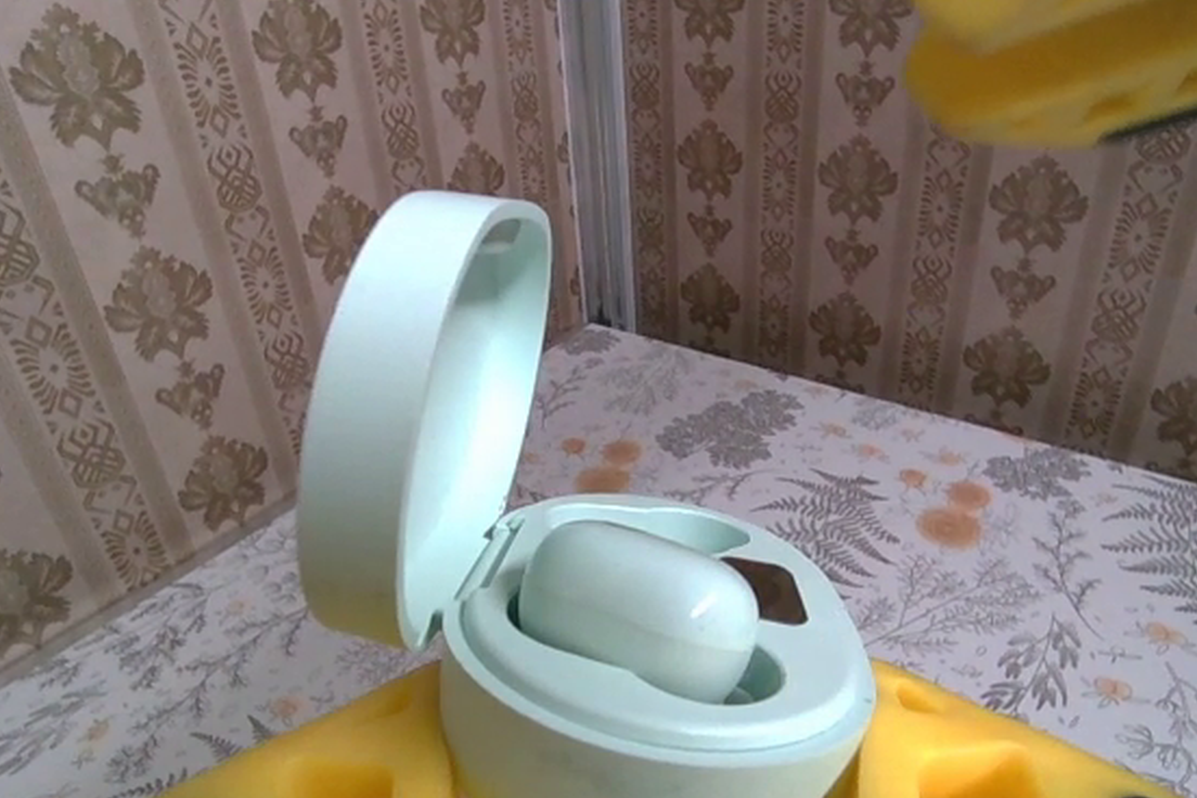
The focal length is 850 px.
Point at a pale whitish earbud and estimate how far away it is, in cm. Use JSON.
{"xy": [612, 595], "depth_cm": 6.6}
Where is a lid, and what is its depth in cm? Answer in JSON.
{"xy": [434, 341], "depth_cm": 5.7}
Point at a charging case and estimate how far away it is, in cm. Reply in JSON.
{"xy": [640, 792], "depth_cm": 6.0}
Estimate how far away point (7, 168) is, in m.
0.446
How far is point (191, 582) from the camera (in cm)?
53.9
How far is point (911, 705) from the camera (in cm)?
7.7
